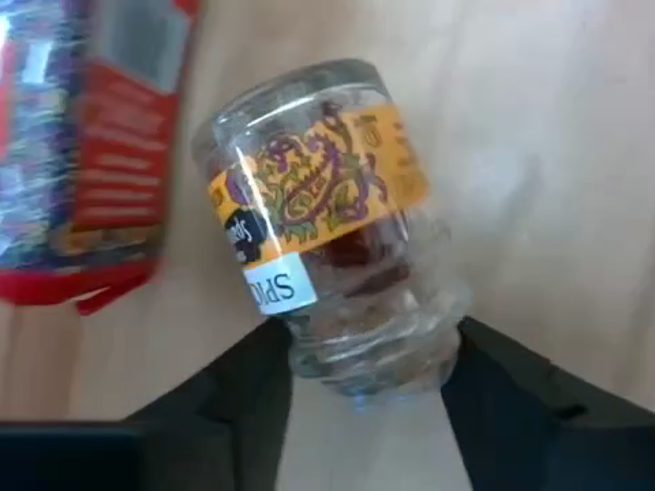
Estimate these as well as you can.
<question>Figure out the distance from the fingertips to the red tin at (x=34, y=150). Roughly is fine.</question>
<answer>8 centimeters</answer>
